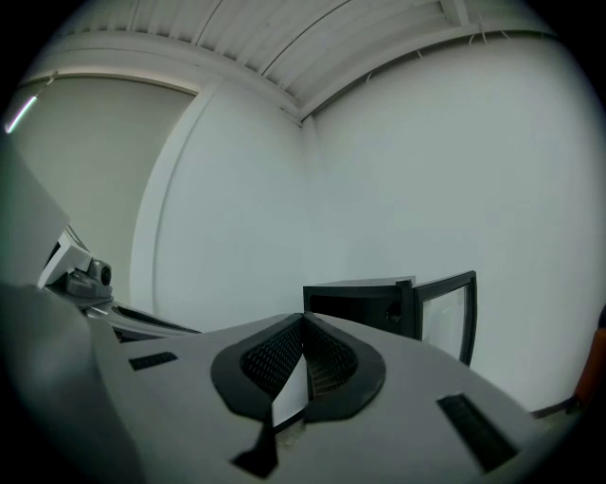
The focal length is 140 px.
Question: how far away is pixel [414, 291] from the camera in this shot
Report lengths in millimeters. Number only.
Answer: 250

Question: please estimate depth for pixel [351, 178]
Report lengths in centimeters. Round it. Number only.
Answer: 90

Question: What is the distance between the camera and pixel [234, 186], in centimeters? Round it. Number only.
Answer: 71

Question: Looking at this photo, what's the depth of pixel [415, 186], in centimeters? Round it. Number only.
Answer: 62

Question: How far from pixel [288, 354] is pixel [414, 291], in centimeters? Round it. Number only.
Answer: 30

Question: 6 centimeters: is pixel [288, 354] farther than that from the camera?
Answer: yes

